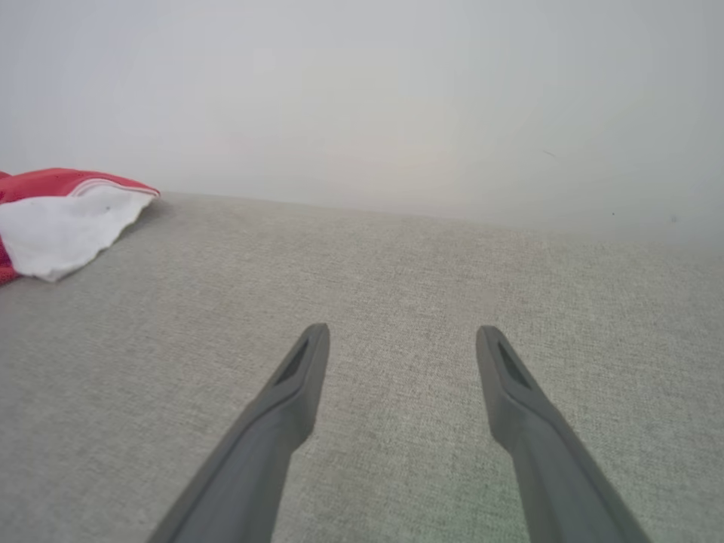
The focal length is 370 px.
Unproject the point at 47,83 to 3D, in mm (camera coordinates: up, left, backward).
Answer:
(278, 464, -568)

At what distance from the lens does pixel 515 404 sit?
7.6cm

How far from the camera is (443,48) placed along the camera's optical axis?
369 millimetres

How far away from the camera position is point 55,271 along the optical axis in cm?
28.3

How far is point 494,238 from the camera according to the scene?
0.270 meters

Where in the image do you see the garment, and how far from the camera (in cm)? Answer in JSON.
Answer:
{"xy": [55, 222], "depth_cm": 30.1}

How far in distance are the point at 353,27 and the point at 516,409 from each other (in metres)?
0.424

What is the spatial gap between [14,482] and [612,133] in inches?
19.63

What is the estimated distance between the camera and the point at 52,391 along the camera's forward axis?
0.192 meters

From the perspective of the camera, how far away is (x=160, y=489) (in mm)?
145

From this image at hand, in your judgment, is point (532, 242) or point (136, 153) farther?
point (136, 153)

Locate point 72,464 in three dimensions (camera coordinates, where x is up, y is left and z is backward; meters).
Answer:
(-0.079, 0.119, -0.158)

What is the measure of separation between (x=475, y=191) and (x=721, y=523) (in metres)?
0.377

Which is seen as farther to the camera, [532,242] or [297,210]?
[297,210]

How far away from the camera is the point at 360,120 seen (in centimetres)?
43.9

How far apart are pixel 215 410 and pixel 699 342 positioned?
0.233 metres

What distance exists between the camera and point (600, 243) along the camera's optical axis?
25.4 centimetres

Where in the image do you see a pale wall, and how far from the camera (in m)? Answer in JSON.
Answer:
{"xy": [398, 99], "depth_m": 0.411}

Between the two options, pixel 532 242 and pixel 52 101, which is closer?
pixel 532 242
